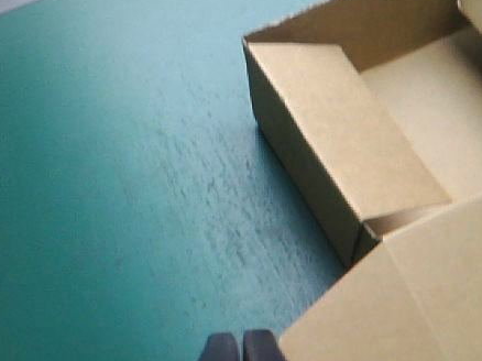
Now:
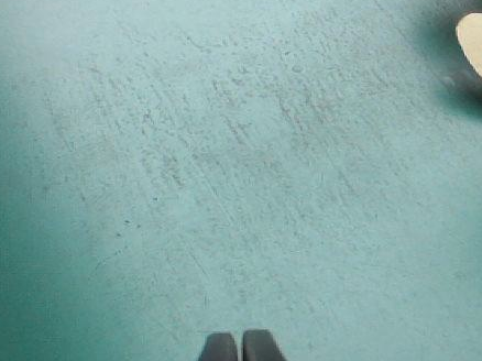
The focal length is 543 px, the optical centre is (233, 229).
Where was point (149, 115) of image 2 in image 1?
[213, 183]
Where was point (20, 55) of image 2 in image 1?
[90, 115]
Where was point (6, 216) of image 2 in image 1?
[84, 290]
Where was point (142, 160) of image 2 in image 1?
[207, 233]
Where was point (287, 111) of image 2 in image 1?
hidden
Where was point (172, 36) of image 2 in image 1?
[234, 93]
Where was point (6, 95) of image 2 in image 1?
[79, 160]
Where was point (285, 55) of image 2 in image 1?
hidden
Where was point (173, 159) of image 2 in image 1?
[236, 233]
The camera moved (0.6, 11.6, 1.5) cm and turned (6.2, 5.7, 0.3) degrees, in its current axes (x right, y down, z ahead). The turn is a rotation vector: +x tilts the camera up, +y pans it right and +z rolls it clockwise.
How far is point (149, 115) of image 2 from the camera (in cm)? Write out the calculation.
Same point in image 1: (213, 183)
Lens distortion: small
With the camera's turn undone = (213, 183) rotated by (-6.2, -5.7, -0.3) degrees = (159, 242)
Disparity in y = 242 - 115 = 127 px
Pixels from centre = 242 - 229 = 13 px
Depth = (focal length * move down - pixels from centre * move ahead) / disparity = (543 * 11.6 - 13 * 1.5) / 127 = (6298.8 - 19.5) / 127 = 6279.3 / 127 = 49.4 cm
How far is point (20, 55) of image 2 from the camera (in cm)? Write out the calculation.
Same point in image 1: (90, 115)
Lens distortion: small
With the camera's turn undone = (90, 115) rotated by (-6.2, -5.7, -0.3) degrees = (33, 174)
Disparity in y = 174 - 55 = 119 px
Pixels from centre = 174 - 229 = -55 px
Depth = (focal length * move down - pixels from centre * move ahead) / disparity = (543 * 11.6 - (-55) * 1.5) / 119 = (6298.8 - (-82.5)) / 119 = 6381.3 / 119 = 53.6 cm
